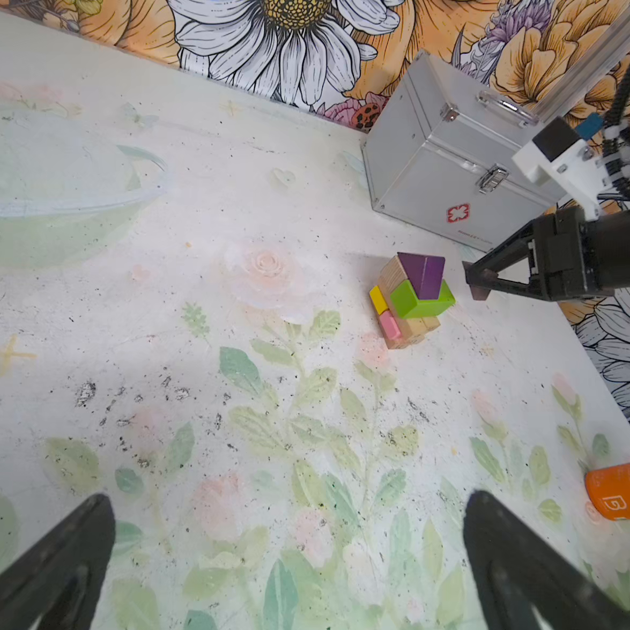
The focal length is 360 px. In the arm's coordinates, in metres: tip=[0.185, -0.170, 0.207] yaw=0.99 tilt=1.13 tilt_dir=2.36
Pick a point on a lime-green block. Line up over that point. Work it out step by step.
Lime-green block: at (409, 306)
Where the gripper would land: (168, 561)
Gap right in the picture: about 0.195 m
Gap up in the picture: about 0.208 m
Picture right, in the arm's axes = (cos(yaw), sin(yaw)) = (cos(0.99), sin(0.99)) = (0.549, 0.836)
Picture up, in the arm's axes = (-sin(yaw), cos(yaw)) = (-0.836, 0.549)
Move = gap right * picture right + gap up * picture up = 0.195 * (0.549, 0.836) + 0.208 * (-0.836, 0.549) = (-0.067, 0.277) m
Goal = tip + move = (0.185, -0.170) + (-0.067, 0.277) = (0.118, 0.107) m
Distance to move = sqrt((-0.067)^2 + 0.277^2) = 0.285 m
Lined up already (within 0.02 m)? 0.285 >= 0.02, so no
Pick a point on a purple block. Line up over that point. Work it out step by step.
Purple block: at (424, 269)
Where the gripper would land: (168, 561)
Gap right in the picture: about 0.192 m
Gap up in the picture: about 0.229 m
Picture right, in the arm's axes = (cos(yaw), sin(yaw)) = (cos(0.99), sin(0.99)) = (0.549, 0.836)
Picture up, in the arm's axes = (-sin(yaw), cos(yaw)) = (-0.836, 0.549)
Move = gap right * picture right + gap up * picture up = 0.192 * (0.549, 0.836) + 0.229 * (-0.836, 0.549) = (-0.086, 0.286) m
Goal = tip + move = (0.185, -0.170) + (-0.086, 0.286) = (0.099, 0.116) m
Distance to move = sqrt((-0.086)^2 + 0.286^2) = 0.299 m
Lined up already (within 0.02 m)? 0.299 >= 0.02, so no
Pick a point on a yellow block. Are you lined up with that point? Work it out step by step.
Yellow block: at (374, 293)
Where the gripper would land: (168, 561)
Gap right in the picture: about 0.185 m
Gap up in the picture: about 0.250 m
Picture right, in the arm's axes = (cos(yaw), sin(yaw)) = (cos(0.99), sin(0.99)) = (0.549, 0.836)
Picture up, in the arm's axes = (-sin(yaw), cos(yaw)) = (-0.836, 0.549)
Move = gap right * picture right + gap up * picture up = 0.185 * (0.549, 0.836) + 0.250 * (-0.836, 0.549) = (-0.107, 0.292) m
Goal = tip + move = (0.185, -0.170) + (-0.107, 0.292) = (0.078, 0.122) m
Distance to move = sqrt((-0.107)^2 + 0.292^2) = 0.311 m
Lined up (within 0.02 m)? 0.311 >= 0.02, so no
